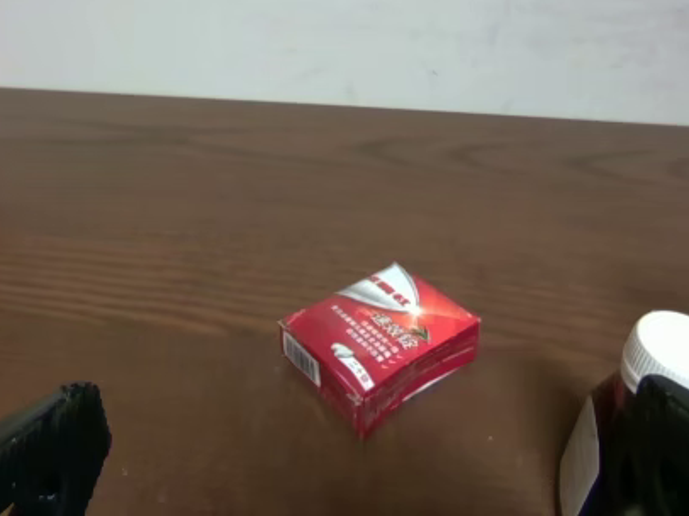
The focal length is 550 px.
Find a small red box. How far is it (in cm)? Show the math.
Pixel: (379, 345)
Opposite edges: (314, 384), (441, 293)
Span in the image = sqrt((441 - 314)**2 + (384 - 293)**2) = 156 px
True span ~ 8.6 cm
Distance from the camera = focal length * true span / span in the image = 550 * 8.6 / 156 = 30.3 cm
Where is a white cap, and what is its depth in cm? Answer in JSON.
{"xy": [679, 350], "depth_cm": 18.2}
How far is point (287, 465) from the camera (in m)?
0.262
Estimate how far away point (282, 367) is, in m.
0.313
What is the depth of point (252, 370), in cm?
31.0
